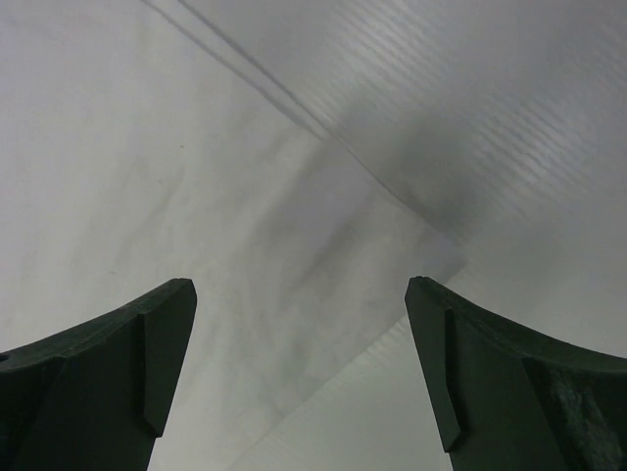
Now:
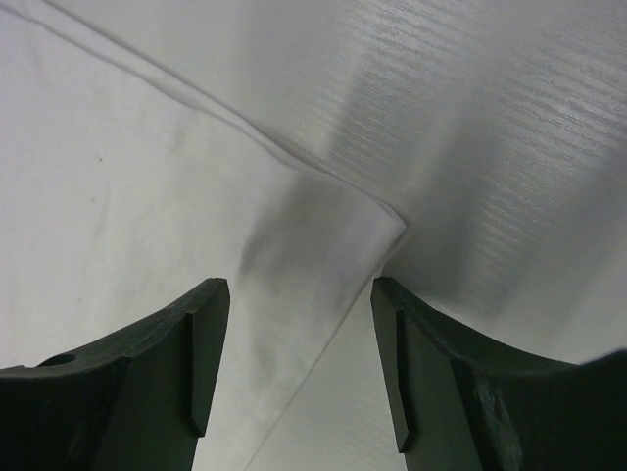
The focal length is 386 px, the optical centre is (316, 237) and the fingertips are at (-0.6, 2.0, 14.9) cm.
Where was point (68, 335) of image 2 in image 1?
[87, 306]
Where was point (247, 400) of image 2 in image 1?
[271, 388]
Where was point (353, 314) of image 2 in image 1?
[399, 322]
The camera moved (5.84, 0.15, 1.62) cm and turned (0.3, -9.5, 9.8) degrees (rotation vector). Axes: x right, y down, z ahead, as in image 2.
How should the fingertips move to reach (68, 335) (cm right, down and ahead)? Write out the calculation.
Match in image 1: (87, 306)
Lens distortion: small
Corrected for the turn = (87, 306) rotated by (-0.3, 9.5, -9.8) degrees = (180, 333)
Shift in x = 180 - 68 = 112 px
Pixels from centre = 180 - 316 = -136 px
Depth = (focal length · move right - pixels from centre · move ahead) / shift = (386 · 5.84 - (-136) · 1.62) / 112 = (2254.24 - (-220.32)) / 112 = 2474.56 / 112 = 22.1 cm
Right of the camera ≈ -14.4 cm
Down from the camera ≈ 5.7 cm
From the fingertips = (right, down, depth) - fingertips = (-14.4, 5.7, 22.1) - (-0.6, 2.0, 14.9) = (-13.8, 3.7, 7.2) cm
Between the fingers? no
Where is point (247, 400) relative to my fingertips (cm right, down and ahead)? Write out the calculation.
Match in image 1: (271, 388)
Lens distortion: small
Corrected for the turn = (271, 388) rotated by (-0.3, 9.5, -9.8) degrees = (361, 390)
Shift in x = 361 - 247 = 114 px
Pixels from centre = 361 - 316 = 45 px
Depth = (focal length · move right - pixels from centre · move ahead) / shift = (386 · 5.84 - 45 · 1.62) / 114 = (2254.24 - 72.9) / 114 = 2181.34 / 114 = 19.1 cm
Right of the camera = (x - centre x) · depth / focal length = (247 - 316) · 19.1 / 386 = -3.4 cm
Down from the camera = (y - centre y) · depth / focal length = (400 - 237) · 19.1 / 386 = 8.1 cm
From the fingertips = (right, down, depth) - fingertips = (-3.4, 8.1, 19.1) - (-0.6, 2.0, 14.9) = (-2.8, 6.1, 4.2) cm
Between the fingers? no
